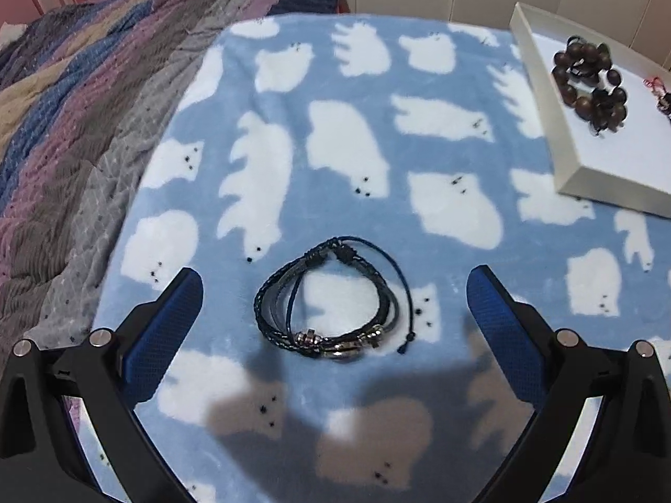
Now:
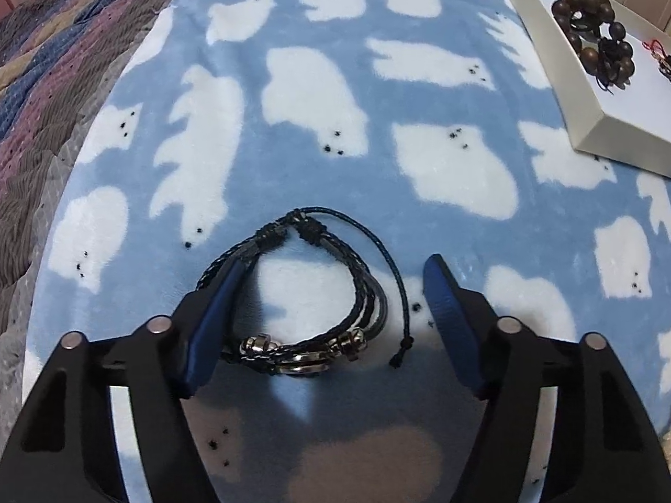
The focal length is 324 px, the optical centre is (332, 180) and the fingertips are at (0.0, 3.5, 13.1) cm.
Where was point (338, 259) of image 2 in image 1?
[364, 275]
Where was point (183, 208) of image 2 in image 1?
[245, 231]
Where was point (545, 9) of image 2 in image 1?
[545, 64]
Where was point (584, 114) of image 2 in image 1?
[566, 164]
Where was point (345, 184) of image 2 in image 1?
[370, 219]
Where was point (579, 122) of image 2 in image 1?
[563, 169]
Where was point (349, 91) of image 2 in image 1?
[375, 143]
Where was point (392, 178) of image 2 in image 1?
[406, 215]
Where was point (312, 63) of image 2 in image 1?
[345, 116]
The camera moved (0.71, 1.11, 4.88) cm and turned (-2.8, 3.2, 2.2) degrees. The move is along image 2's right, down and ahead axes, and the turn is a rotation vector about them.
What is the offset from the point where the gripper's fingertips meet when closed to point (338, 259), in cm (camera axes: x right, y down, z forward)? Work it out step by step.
In image 1: (364, 275)
Lens distortion: small
Without the rotation = (364, 275) rotated by (2.8, -3.2, -2.2) degrees = (349, 257)
Parallax in x = 349 − 338 = 11 px
Pixels from centre = 349 − 332 = 17 px
Depth = (focal length × move right − pixels from centre × move ahead) / parallax = (324 × 0.71 − 17 × 4.88) / 11 = (230.04 − 82.96) / 11 = 147.08 / 11 = 13.4 cm
Right of the camera = (x − centre x) × depth / focal length = (338 − 332) × 13.4 / 324 = 0.2 cm
Down from the camera = (y − centre y) × depth / focal length = (259 − 180) × 13.4 / 324 = 3.3 cm
From the fingertips = (right, down, depth) − fingertips = (0.2, 3.3, 13.4) − (0.0, 3.5, 13.1) = (0.2, -0.2, 0.3) cm
Between the fingers? yes
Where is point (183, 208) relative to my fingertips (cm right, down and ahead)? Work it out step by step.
In image 1: (245, 231)
Lens distortion: too large to triangulate
Depth ≈ 13.7 cm
Right of the camera ≈ -6.8 cm
Down from the camera ≈ 1.3 cm
From the fingertips = (right, down, depth) − fingertips = (-6.8, 1.3, 13.7) − (0.0, 3.5, 13.1) = (-6.8, -2.2, 0.6) cm
Between the fingers? no
